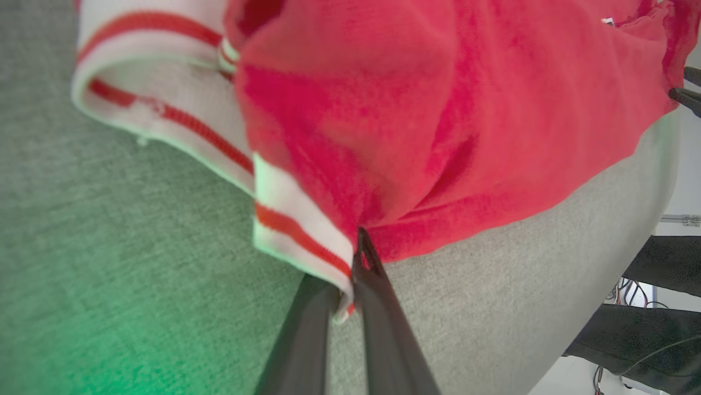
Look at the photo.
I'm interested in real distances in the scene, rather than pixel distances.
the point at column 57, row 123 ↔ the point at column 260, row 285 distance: 6.9 cm
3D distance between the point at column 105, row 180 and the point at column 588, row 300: 29.9 cm
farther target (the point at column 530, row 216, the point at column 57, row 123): The point at column 530, row 216
